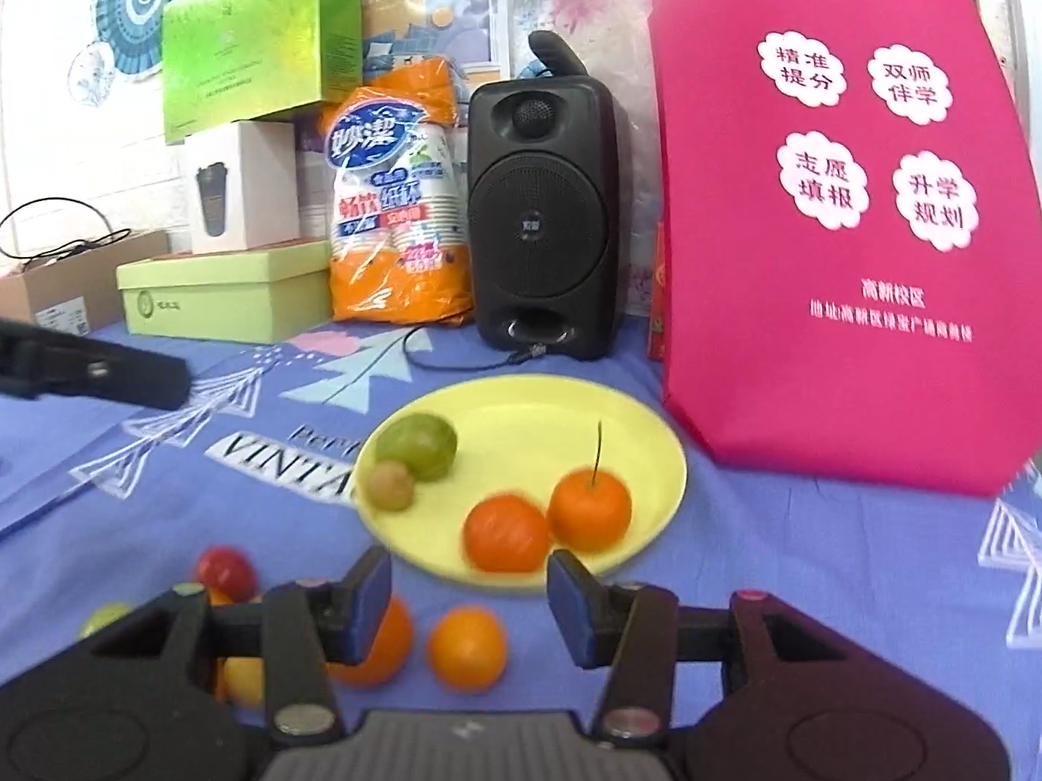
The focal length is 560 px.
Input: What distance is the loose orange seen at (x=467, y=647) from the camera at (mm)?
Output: 194 millimetres
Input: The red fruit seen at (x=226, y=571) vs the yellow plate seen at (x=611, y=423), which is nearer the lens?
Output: the red fruit
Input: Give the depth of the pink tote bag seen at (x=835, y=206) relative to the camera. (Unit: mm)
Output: 280 millimetres
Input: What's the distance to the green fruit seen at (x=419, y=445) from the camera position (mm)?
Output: 306 millimetres
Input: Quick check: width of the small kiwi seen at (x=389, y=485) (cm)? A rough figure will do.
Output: 3 centimetres
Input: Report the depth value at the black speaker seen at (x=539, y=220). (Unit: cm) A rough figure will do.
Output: 42 centimetres
